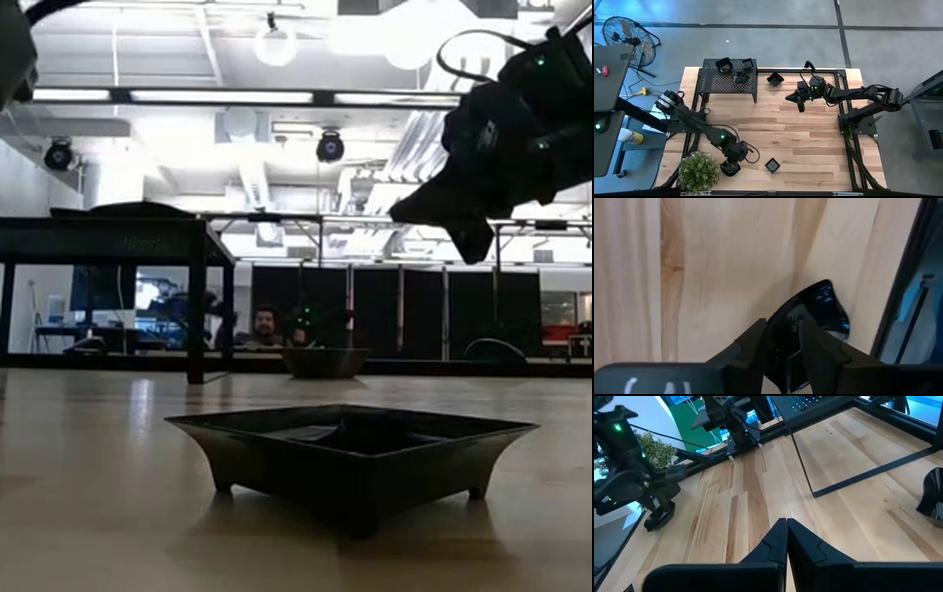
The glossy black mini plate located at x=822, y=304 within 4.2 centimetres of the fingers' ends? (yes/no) No.
